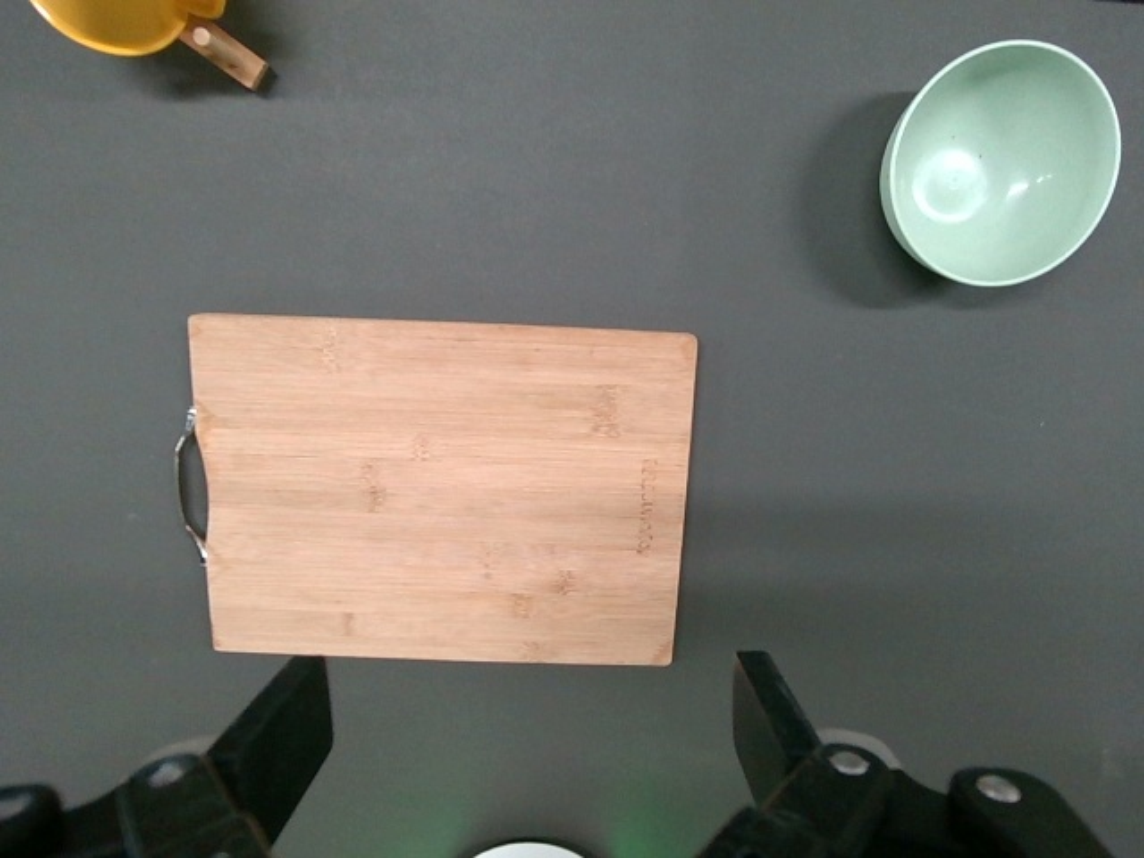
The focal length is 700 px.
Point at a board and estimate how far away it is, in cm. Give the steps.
Position in the image: (440, 487)
Endpoints: (206, 483), (684, 499)
Size in pixels = √((684 - 206)² + (499 - 483)²) = 478 px
Physical size ≈ 32.7 cm
Depth = focal length · physical size / size in pixels = 700 · 32.7 / 478 = 47.9 cm
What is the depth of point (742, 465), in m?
0.485
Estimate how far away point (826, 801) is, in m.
0.096
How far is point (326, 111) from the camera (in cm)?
43.2
